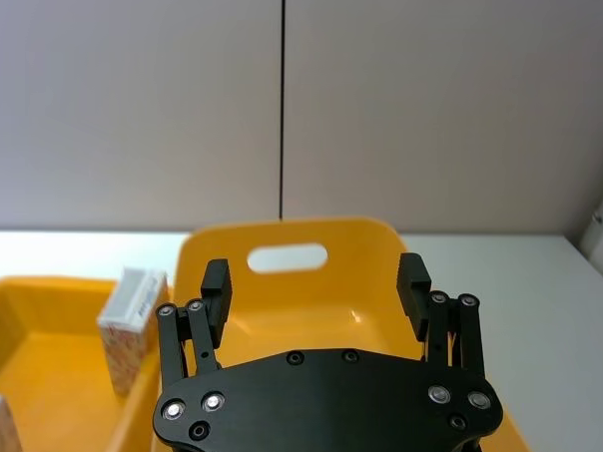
Judging by eye, the spot at pixel (351, 270) is 39 cm from the camera.
Judging by eye, the spot at pixel (363, 152) is 44 cm from the camera.
Judging by eye, the spot at pixel (319, 369) is 11 cm from the camera.
Judging by eye, the spot at pixel (63, 408) is 31 cm from the camera.
Judging by eye, the spot at pixel (61, 409) is 31 cm from the camera.
